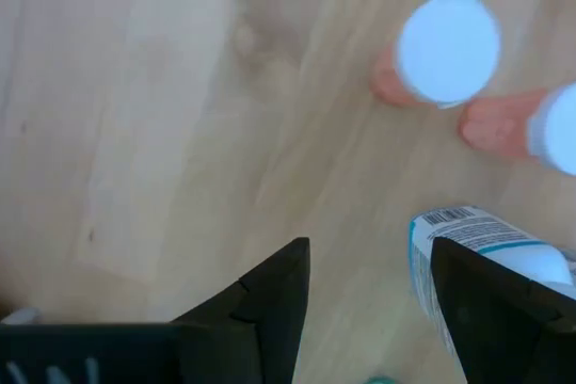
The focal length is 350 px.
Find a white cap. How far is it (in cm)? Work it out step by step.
Position in the image: (449, 38)
Opposite edges: (396, 53), (498, 53)
Apparent size = 498 − 396 = 102 px
Actual size ≈ 2.7 cm
Depth = focal length × actual size / apparent size = 350 × 2.7 / 102 = 9.3 cm
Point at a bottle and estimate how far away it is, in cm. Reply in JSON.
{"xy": [565, 126], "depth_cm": 9.6}
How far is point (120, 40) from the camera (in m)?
0.178
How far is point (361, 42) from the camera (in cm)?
14.6
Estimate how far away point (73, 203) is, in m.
0.195
